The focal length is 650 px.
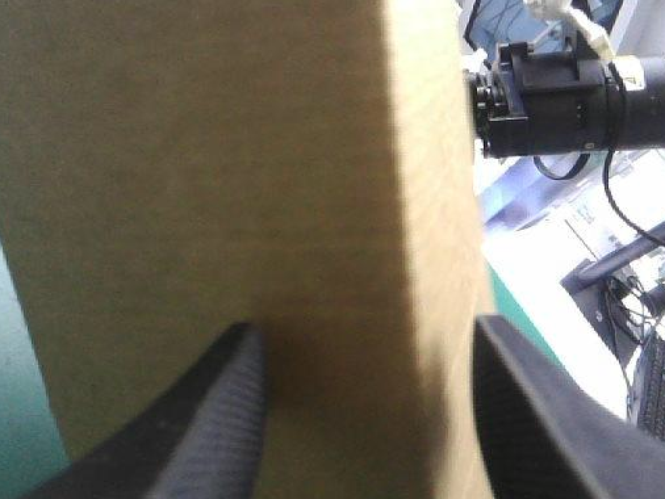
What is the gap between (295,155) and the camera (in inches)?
3.99

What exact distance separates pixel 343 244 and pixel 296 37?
33 mm

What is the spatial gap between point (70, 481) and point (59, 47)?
71mm

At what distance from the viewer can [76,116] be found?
113 millimetres

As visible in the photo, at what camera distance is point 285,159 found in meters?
0.102

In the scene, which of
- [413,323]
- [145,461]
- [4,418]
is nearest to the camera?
[145,461]

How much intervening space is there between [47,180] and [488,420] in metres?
0.087

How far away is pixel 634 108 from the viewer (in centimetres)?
46.5

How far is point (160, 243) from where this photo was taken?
0.117m

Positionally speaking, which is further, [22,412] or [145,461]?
[22,412]

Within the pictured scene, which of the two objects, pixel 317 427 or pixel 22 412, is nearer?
pixel 317 427

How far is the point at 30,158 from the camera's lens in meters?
0.120

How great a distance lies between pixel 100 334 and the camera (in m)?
0.131

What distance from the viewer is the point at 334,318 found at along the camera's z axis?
11.0 cm

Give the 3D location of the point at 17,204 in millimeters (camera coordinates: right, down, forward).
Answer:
(-59, -9, 126)

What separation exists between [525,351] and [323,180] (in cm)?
4.1

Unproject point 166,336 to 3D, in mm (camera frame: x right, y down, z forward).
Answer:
(-31, 16, 125)

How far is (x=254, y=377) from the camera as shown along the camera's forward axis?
102 millimetres

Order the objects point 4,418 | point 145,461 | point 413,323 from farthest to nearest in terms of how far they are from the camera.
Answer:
point 4,418, point 413,323, point 145,461

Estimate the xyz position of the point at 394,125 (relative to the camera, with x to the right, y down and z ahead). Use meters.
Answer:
(0.009, -0.018, 0.094)

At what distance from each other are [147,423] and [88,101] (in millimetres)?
56

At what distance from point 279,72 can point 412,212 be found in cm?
2.9

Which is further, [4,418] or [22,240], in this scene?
[4,418]
